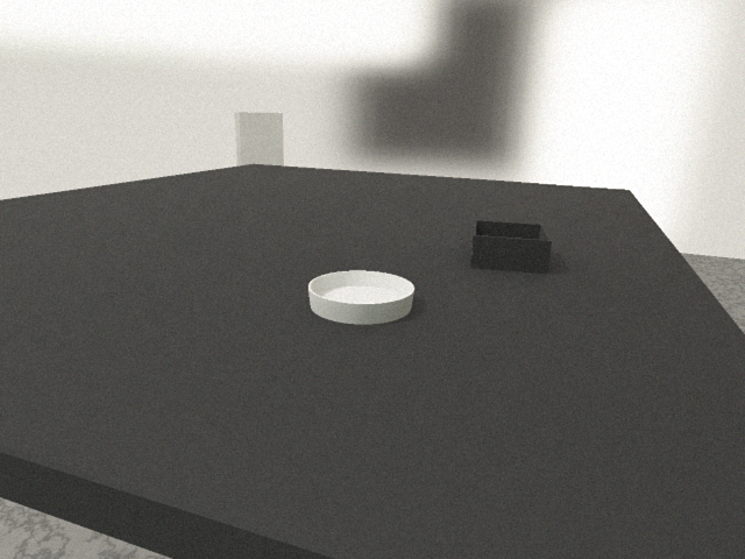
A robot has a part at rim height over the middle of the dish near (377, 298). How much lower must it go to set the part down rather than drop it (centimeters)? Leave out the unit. 1.3
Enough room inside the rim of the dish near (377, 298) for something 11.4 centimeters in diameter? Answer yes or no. No.
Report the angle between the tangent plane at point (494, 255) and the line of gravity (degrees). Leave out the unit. 0
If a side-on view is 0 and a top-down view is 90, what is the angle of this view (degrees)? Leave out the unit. 17
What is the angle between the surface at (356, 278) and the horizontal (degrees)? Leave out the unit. 84
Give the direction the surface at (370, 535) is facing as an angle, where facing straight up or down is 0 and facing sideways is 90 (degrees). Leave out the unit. 0
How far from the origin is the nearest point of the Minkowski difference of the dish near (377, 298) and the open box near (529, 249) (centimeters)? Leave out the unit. 11.6
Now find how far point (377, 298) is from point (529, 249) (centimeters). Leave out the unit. 17.7
